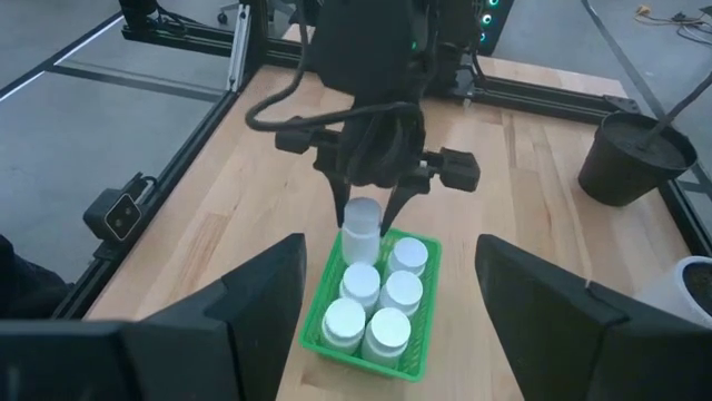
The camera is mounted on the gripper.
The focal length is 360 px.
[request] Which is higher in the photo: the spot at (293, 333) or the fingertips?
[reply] The fingertips
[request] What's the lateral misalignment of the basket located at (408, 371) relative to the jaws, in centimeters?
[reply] Right by 3.6 centimeters
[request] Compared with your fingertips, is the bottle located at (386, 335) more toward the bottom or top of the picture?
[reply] Bottom
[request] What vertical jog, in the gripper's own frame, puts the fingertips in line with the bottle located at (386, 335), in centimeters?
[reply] Down by 16.6 centimeters
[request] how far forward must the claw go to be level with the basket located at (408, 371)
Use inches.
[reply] About 5.9 inches
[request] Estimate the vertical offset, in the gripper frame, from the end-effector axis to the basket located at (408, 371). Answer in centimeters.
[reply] Down by 19.8 centimeters
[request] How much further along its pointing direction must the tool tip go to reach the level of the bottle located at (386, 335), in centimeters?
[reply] About 15.7 centimeters
